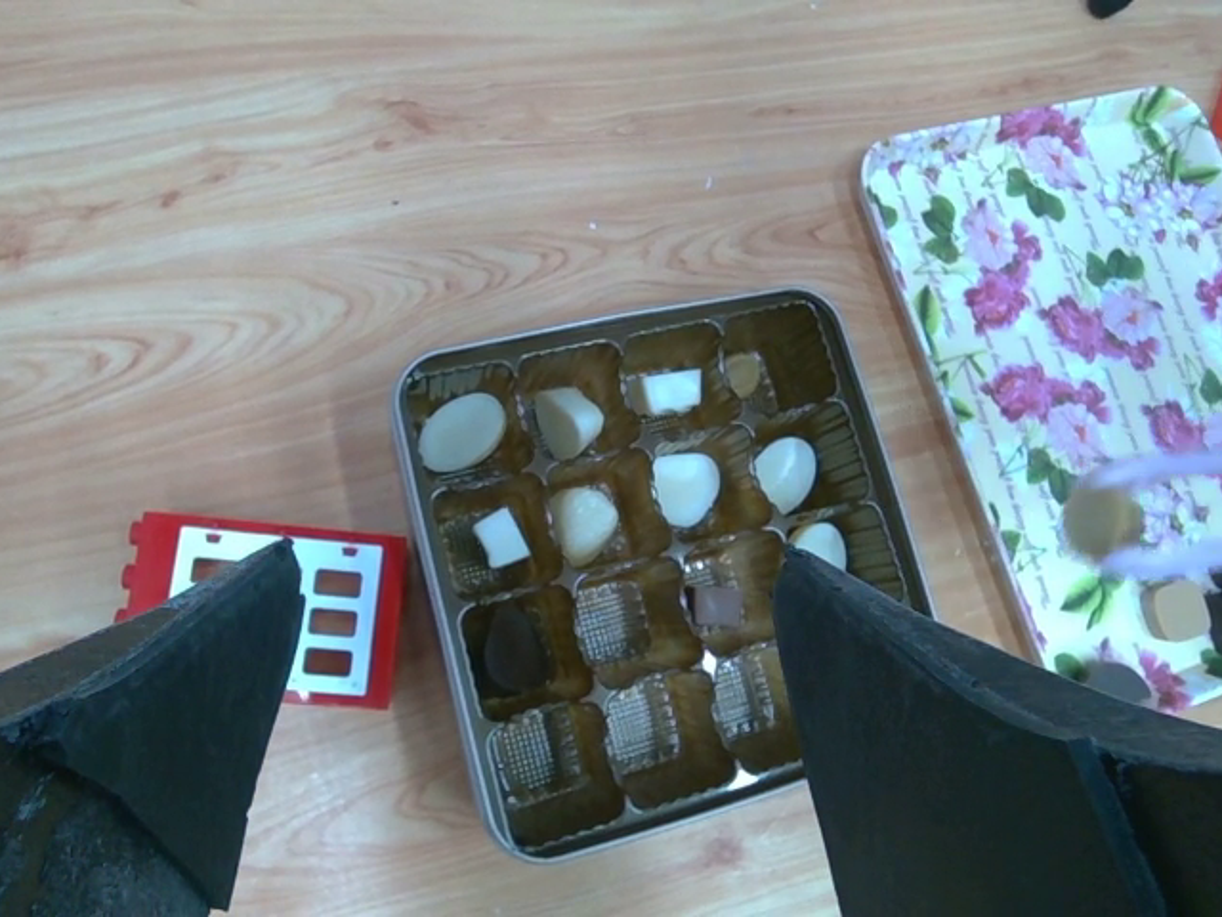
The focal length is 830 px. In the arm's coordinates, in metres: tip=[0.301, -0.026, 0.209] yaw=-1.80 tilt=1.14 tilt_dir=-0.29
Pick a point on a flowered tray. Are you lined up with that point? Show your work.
Flowered tray: pixel (1093, 297)
Where the gripper would land if lowered straight down: (477, 618)
Offset right in the image: about 0.312 m
Offset up in the image: about 0.168 m
Image right, in the arm's axes = (cos(yaw), sin(yaw)) = (cos(-1.80), sin(-1.80)) = (-0.227, -0.974)
Image up, in the arm's axes = (-sin(yaw), cos(yaw)) = (0.974, -0.227)
Move = offset right * image right + offset up * image up = 0.312 * (-0.227, -0.974) + 0.168 * (0.974, -0.227) = (0.093, -0.342) m
Target = tip + move = (0.301, -0.026) + (0.093, -0.342) = (0.394, -0.368) m
Length of the move = sqrt(0.093^2 + (-0.342)^2) = 0.354 m
Lined up (within 0.02 m)? 0.354 >= 0.02, so no
